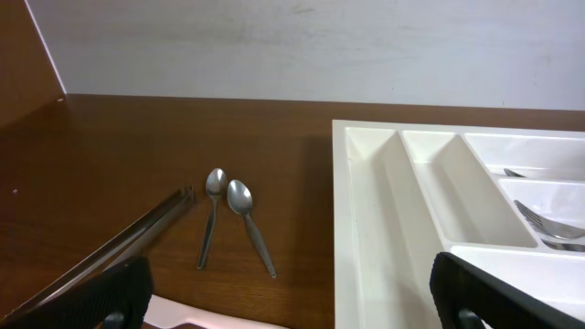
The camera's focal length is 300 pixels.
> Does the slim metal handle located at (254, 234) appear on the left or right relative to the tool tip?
left
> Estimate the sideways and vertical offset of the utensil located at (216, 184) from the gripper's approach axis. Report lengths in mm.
98 left, 115 down
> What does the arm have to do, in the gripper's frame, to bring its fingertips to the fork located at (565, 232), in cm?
29.7 right, 13.5 down, 18.6 forward
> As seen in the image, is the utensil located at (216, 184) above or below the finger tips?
above
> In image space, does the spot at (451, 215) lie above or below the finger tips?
above
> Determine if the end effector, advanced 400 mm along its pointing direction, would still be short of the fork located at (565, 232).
no
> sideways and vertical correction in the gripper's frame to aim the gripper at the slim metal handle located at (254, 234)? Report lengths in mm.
42 left, 137 down
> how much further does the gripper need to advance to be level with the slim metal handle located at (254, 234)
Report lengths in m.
0.186
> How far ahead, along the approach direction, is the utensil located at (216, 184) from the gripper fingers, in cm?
25.7
